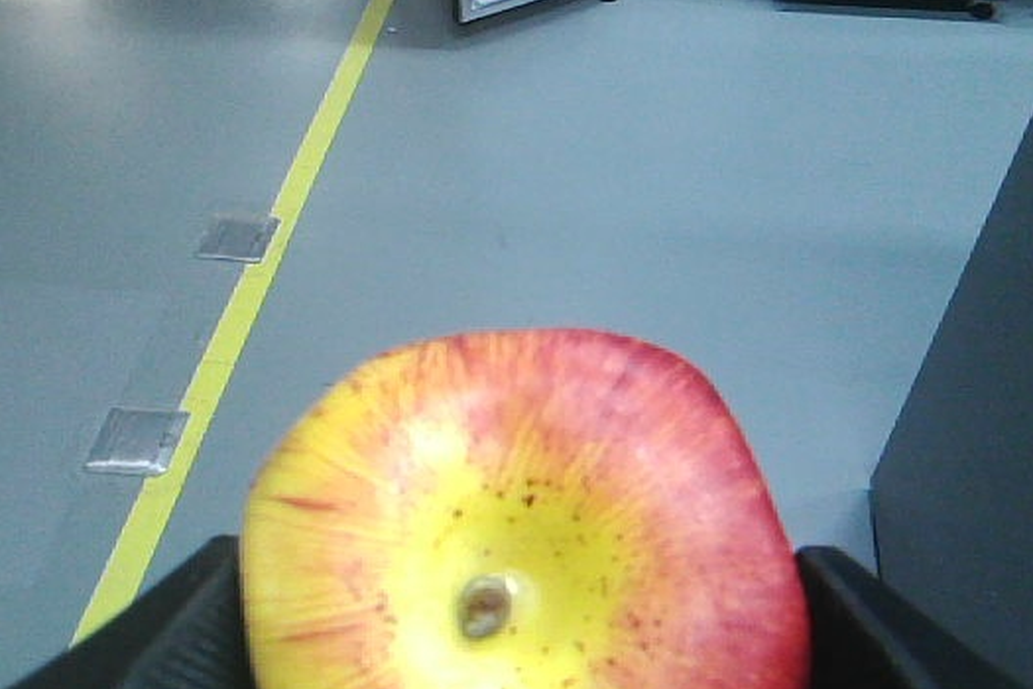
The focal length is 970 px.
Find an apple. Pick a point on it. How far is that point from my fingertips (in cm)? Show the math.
Where the fingertips would meet: pixel (530, 613), depth ≈ 12.0 cm
Apple: pixel (526, 621), depth ≈ 10.4 cm
Ahead = object depth − fingertip depth = 10.4 − 12.0 = -1.6 cm
Right of the fingertips ≈ 0.0 cm
Down from the fingertips ≈ -0.3 cm
Total distance = √(ahead² + right² + down²) = √((-1.6)² + 0.0² + (-0.3)²) = 1.6 cm
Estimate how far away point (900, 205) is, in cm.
172.2
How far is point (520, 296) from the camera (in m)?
1.59
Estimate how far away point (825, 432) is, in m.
1.40
